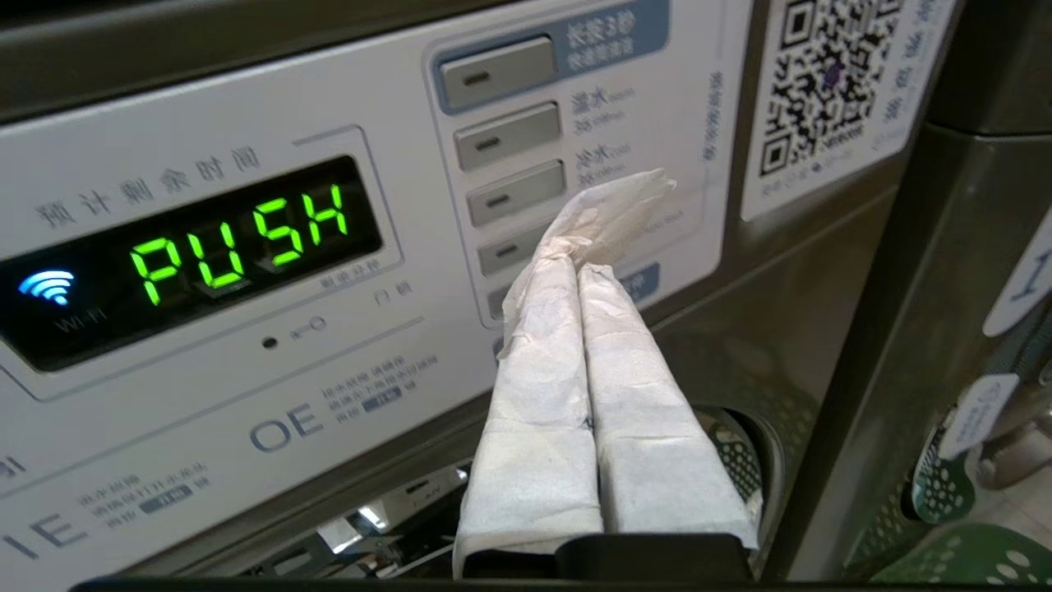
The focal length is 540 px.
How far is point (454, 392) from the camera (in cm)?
16.3
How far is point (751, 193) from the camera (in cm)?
20.3
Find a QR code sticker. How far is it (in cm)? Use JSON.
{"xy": [829, 83], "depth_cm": 19.3}
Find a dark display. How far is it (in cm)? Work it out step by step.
Location: (189, 254)
Opposite edges: (167, 211), (200, 316)
Size in pixels = √((200 − 167)² + (316 − 211)²) = 110 px
Actual size ≈ 2.3 cm
Distance = focal length × actual size / size in pixels = 540 × 2.3 / 110 = 11.3 cm
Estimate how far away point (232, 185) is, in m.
0.102
